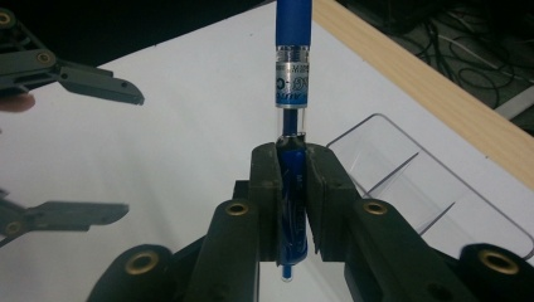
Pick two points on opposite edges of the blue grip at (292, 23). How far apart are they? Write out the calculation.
Actual span ≈ 1.1 cm
Edges: (276, 23), (310, 23)
Apparent span = 310 - 276 = 34 px
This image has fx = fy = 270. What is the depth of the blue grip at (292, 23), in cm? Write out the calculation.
Depth = focal length · actual span / apparent span = 270 · 1.1 / 34 = 8.7 cm
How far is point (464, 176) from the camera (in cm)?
29.9
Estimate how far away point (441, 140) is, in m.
0.326
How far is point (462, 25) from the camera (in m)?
1.508
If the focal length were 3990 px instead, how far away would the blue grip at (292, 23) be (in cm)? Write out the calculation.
Depth = focal length · actual span / apparent span = 3990 · 1.1 / 34 = 129.1 cm
